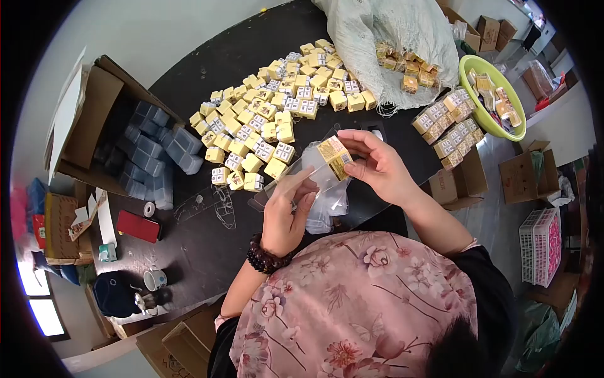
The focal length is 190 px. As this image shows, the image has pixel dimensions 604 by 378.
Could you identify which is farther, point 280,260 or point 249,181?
point 249,181

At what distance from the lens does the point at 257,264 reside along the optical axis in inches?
11.30

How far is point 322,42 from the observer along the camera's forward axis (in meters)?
0.52

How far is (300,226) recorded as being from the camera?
0.907 feet

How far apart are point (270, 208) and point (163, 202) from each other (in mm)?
474

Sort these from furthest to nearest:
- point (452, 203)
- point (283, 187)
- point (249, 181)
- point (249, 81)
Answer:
point (452, 203) → point (249, 81) → point (249, 181) → point (283, 187)

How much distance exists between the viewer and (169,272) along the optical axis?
0.53m

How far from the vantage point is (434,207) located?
10.14 inches

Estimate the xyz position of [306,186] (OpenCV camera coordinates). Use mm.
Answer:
(0, -9, 285)

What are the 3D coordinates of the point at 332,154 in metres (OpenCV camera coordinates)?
(0.036, -0.054, 0.261)

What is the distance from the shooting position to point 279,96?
50.3 centimetres

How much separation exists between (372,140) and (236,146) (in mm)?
379

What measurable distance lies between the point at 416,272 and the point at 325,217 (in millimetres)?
270

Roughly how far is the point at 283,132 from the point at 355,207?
0.875ft

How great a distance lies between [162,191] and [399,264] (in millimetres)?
685

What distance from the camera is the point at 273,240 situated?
27.1cm

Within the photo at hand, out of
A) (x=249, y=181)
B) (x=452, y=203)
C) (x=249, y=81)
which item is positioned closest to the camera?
(x=249, y=181)

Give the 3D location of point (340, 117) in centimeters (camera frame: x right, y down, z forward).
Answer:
(10.0, -22.5, 53.9)

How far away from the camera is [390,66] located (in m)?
0.50

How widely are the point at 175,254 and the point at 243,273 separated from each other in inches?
16.10

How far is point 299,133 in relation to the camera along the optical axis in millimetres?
528

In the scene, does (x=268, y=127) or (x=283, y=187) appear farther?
(x=268, y=127)
